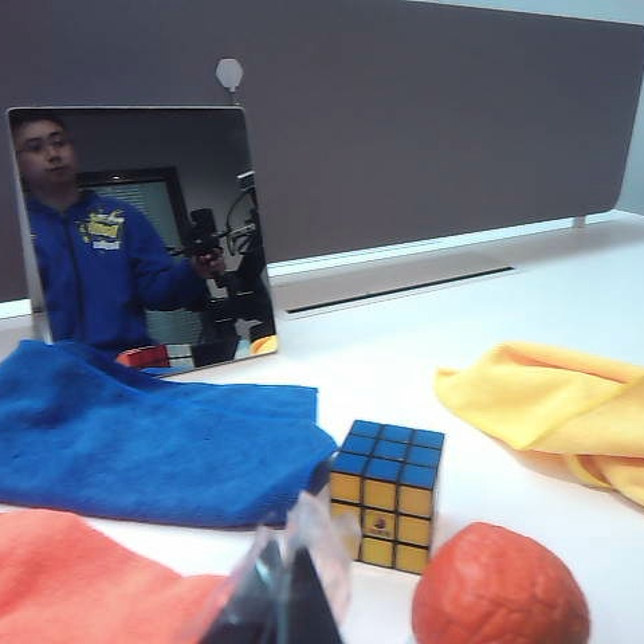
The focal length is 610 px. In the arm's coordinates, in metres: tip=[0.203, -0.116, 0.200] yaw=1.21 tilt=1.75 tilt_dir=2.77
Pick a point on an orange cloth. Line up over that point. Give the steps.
Orange cloth: pixel (640, 432)
Where the gripper would land: below the image
Error right in the image: about 0.200 m
Error up in the image: about 0.280 m
Image right, in the arm's axes = (cos(yaw), sin(yaw)) = (cos(1.21), sin(1.21)) = (0.353, 0.936)
Image up, in the arm's axes = (-sin(yaw), cos(yaw)) = (-0.936, 0.353)
Move = error right * image right + error up * image up = 0.200 * (0.353, 0.936) + 0.280 * (-0.936, 0.353) = (-0.191, 0.286) m
Goal = tip + move = (0.203, -0.116) + (-0.191, 0.286) = (0.012, 0.170) m
Distance to move = sqrt((-0.191)^2 + 0.286^2) = 0.344 m
Lined up to begin with (within 0.02 m)? 0.344 >= 0.02, so no
